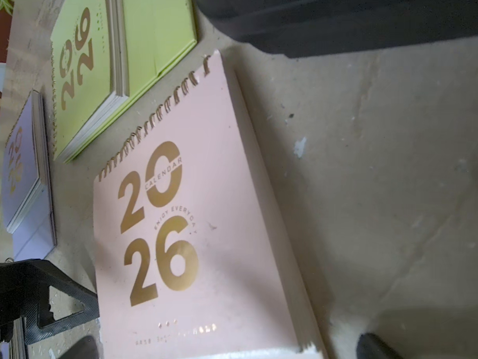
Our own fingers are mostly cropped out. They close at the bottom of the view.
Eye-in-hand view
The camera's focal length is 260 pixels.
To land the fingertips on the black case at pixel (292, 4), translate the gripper 1 inch right, 4 inches up and 1 inch forward.
